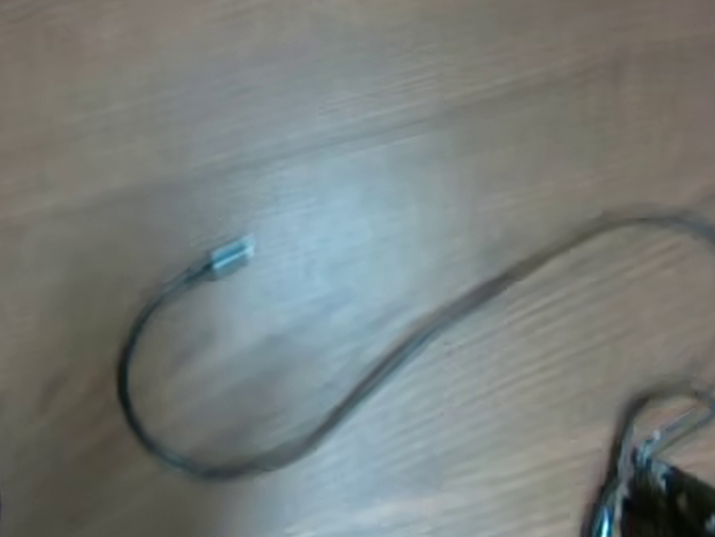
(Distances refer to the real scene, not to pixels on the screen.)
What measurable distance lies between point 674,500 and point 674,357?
1.195 ft

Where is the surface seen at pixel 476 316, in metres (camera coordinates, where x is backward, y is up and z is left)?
(-0.393, -0.028, -0.071)

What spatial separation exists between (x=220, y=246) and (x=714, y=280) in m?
0.313

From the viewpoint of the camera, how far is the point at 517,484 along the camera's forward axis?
38.9 cm

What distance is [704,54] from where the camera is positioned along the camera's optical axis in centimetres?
43.8

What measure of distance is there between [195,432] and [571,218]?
0.857 ft

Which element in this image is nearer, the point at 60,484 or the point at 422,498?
the point at 60,484

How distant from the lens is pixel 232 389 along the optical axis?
1.191ft

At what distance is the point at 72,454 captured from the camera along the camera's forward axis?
13.53 inches

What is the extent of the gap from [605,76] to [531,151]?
74 mm

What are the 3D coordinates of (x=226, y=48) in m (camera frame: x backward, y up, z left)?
(-0.380, 0.132, 0.079)

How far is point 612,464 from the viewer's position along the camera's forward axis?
40.1 cm

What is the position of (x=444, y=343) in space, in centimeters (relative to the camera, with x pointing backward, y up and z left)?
(-38.8, -4.5, -5.1)

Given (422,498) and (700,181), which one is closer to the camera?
(422,498)

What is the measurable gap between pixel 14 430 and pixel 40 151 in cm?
15.6

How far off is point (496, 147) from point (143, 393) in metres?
0.257

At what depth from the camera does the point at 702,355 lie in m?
0.418

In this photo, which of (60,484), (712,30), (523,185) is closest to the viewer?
(60,484)

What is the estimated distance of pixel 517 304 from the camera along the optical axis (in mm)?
399

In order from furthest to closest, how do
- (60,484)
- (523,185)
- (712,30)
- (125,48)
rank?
(712,30) → (523,185) → (125,48) → (60,484)

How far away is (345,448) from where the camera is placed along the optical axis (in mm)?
372

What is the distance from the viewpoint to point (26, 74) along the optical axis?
1.170 ft

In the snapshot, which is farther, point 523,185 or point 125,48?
point 523,185
